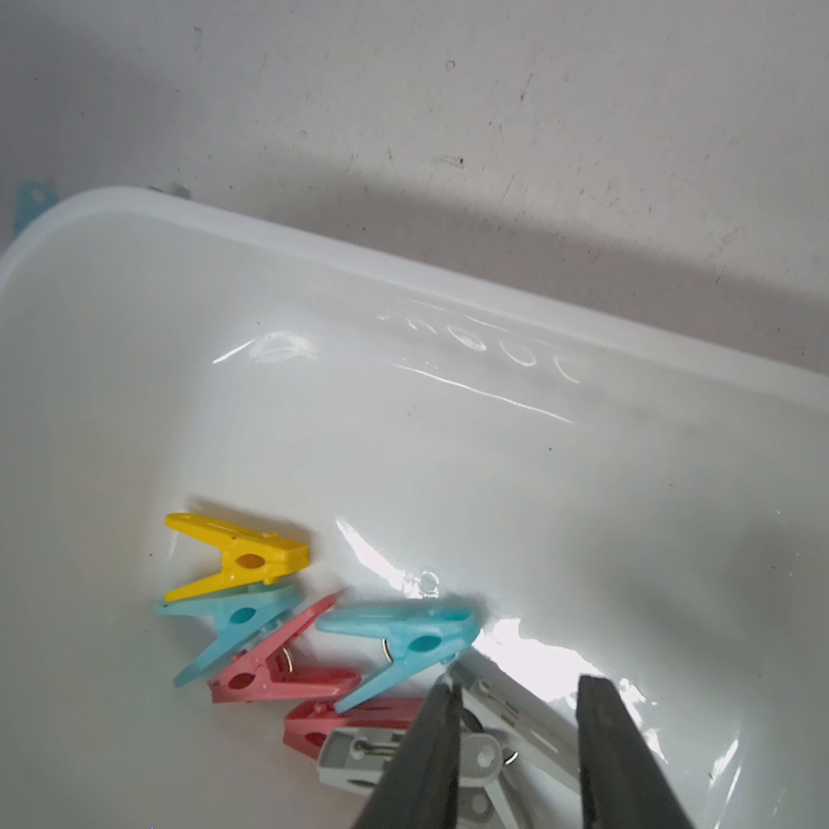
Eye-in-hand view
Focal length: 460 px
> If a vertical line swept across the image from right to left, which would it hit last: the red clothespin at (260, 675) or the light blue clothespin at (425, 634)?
the red clothespin
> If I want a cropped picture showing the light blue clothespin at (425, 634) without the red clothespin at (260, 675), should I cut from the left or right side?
left
